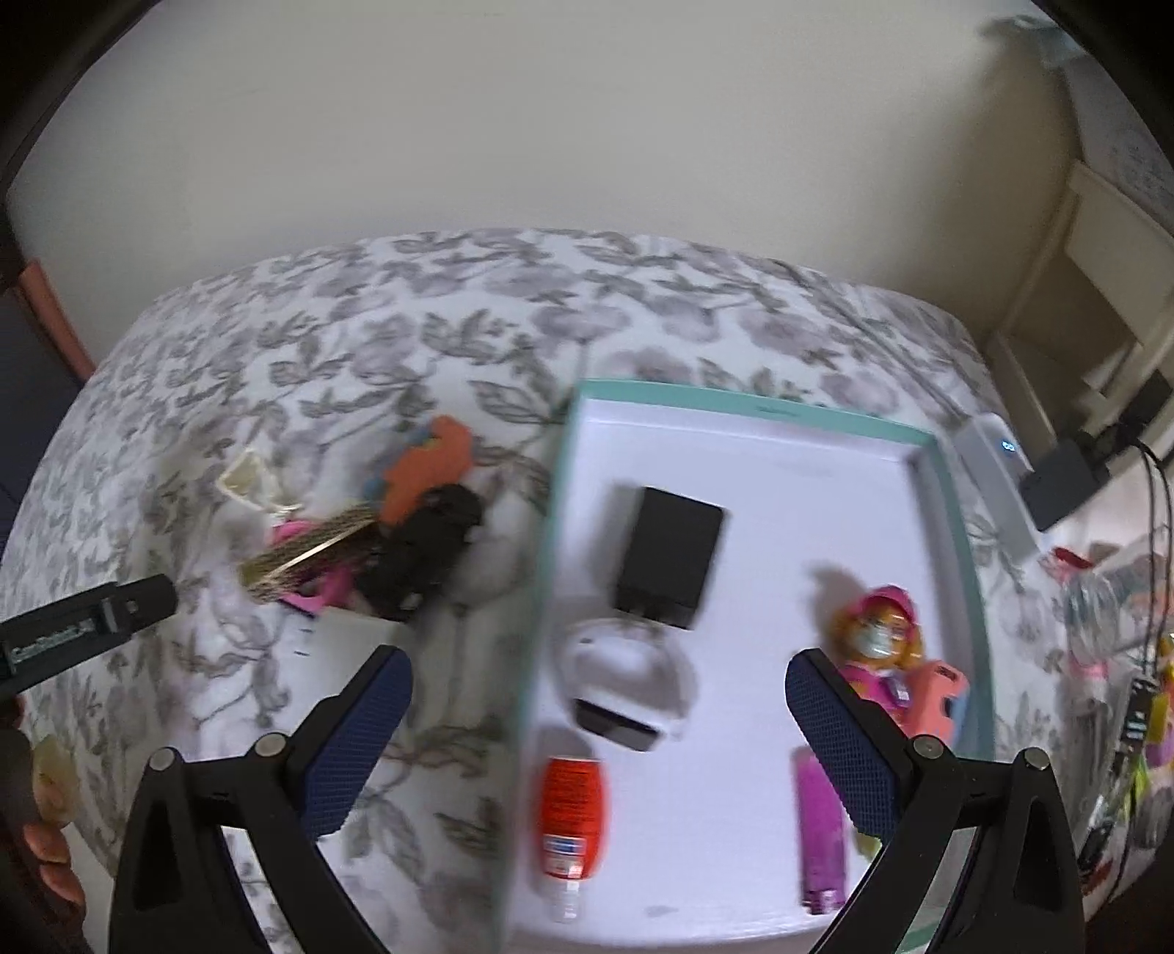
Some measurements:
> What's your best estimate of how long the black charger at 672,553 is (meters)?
It's about 0.057 m long.
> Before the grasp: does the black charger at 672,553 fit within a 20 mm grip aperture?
no
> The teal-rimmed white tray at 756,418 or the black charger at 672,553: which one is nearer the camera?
The black charger is the nearer one.
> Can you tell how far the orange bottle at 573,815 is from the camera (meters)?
It's about 0.146 m away.
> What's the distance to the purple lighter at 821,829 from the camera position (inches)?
Depth: 5.8 in.
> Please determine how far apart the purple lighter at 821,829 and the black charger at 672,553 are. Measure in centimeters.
Best guess: 14.6 cm.
